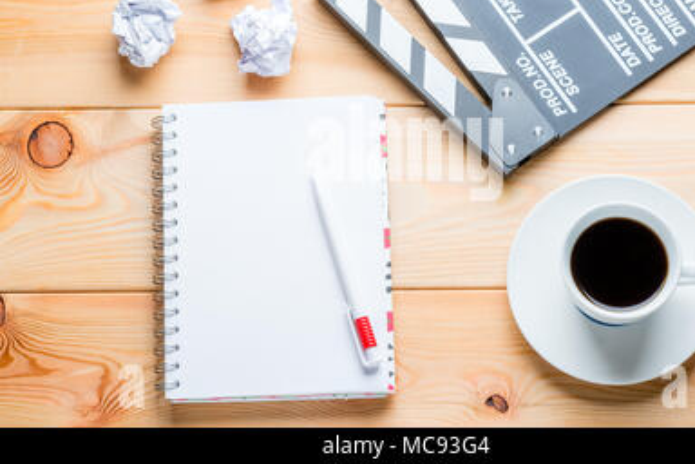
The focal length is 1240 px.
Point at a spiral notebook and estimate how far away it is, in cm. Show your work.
Location: (270, 251)
Opposite edges: (266, 399), (274, 102)
Apparent span = √((274 − 266)² + (399 − 102)²) = 297 px
Real span ≈ 21.1 cm
Distance = focal length × real span / apparent span = 1240 × 21.1 / 297 = 88.1 cm
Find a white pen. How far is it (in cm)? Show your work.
Location: (348, 278)
Opposite edges: (315, 176), (375, 368)
Apparent span = √((375 − 315)² + (368 − 176)²) = 201 px
Real span ≈ 14.0 cm
Distance = focal length × real span / apparent span = 1240 × 14.0 / 201 = 86.4 cm
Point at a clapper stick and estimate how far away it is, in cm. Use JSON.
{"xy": [437, 80], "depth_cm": 88.7}
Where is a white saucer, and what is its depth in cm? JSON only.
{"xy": [590, 336], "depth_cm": 84.7}
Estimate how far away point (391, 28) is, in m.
0.894
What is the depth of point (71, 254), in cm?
89.1
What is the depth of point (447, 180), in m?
0.888
